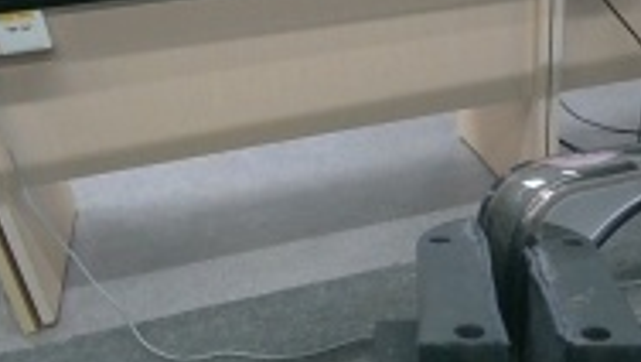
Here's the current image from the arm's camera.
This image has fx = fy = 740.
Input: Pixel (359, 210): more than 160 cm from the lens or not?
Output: Yep
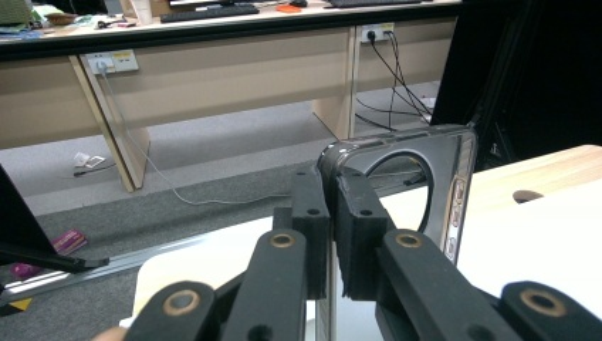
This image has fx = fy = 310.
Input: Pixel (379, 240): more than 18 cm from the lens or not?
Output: Nope
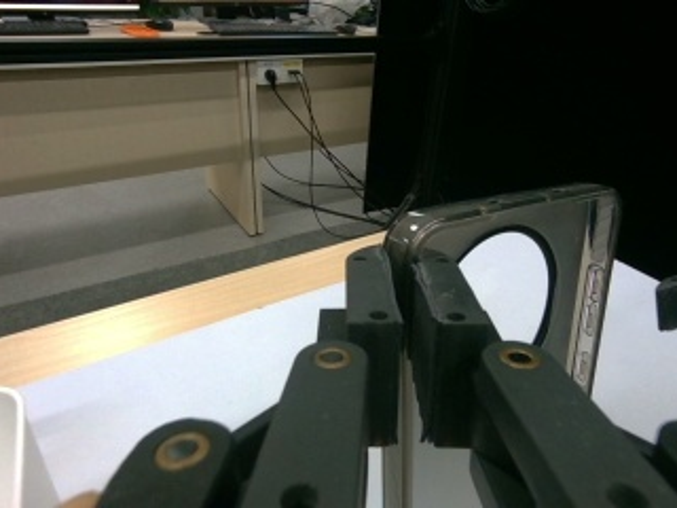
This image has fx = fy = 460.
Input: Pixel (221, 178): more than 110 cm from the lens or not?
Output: Yep
